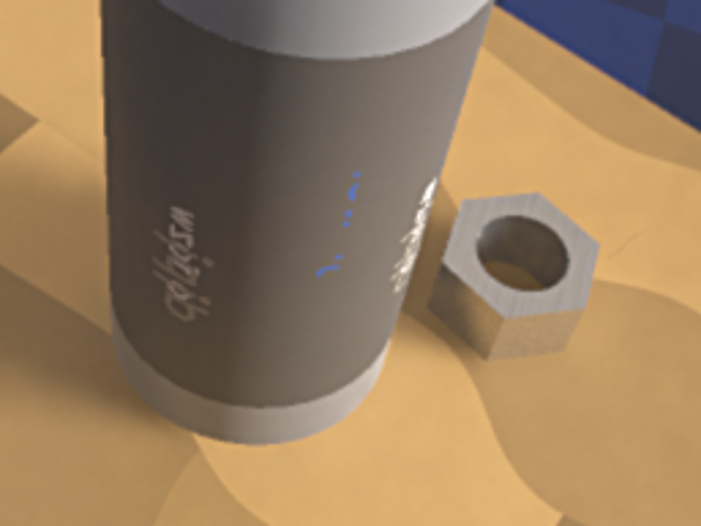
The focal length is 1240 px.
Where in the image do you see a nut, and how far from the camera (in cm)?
[522, 246], 28.4 cm

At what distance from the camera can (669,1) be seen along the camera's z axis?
35.7 cm

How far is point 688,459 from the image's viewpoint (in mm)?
264

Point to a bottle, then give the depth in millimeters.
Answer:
(287,61), 169 millimeters

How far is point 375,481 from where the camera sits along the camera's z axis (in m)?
0.250

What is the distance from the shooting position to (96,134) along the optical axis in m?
0.295

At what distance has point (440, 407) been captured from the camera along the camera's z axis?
10.36 inches

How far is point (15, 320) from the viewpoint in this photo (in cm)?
26.1

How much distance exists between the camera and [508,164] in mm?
309

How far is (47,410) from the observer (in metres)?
0.249
